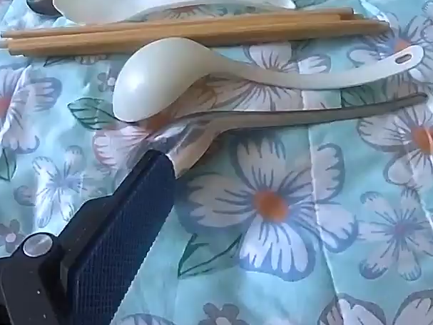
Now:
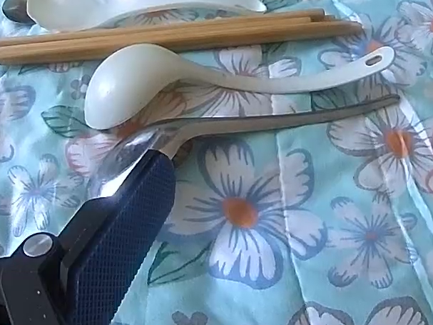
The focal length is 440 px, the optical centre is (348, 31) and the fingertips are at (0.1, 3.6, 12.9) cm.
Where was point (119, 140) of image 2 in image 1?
[148, 133]
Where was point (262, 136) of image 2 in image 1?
[294, 131]
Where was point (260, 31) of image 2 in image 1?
[290, 27]
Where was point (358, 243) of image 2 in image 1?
[388, 236]
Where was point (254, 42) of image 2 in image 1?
[283, 38]
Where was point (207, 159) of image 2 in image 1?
[239, 152]
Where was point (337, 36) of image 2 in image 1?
[365, 35]
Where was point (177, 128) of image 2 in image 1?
[209, 121]
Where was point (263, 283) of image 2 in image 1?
[295, 275]
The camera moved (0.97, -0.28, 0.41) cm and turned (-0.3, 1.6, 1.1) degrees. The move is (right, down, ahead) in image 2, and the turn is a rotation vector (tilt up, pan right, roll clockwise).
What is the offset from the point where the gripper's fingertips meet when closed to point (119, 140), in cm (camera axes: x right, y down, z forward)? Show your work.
Same point in image 1: (148, 133)
Lens distortion: too large to triangulate
Depth by eye ~ 19.3 cm
Right of the camera ~ -11.4 cm
Down from the camera ~ 5.5 cm
Offset = (right, down, depth) - fingertips = (-11.4, 5.5, 19.3) - (0.1, 3.6, 12.9) = (-11.5, 1.9, 6.4) cm
Between the fingers? no
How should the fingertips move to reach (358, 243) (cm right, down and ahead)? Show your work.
Same point in image 1: (388, 236)
Lens distortion: too large to triangulate
Depth by eye ~ 17.1 cm
Right of the camera ~ 0.4 cm
Down from the camera ~ 9.0 cm
Offset = (right, down, depth) - fingertips = (0.4, 9.0, 17.1) - (0.1, 3.6, 12.9) = (0.3, 5.4, 4.2) cm
Between the fingers? no
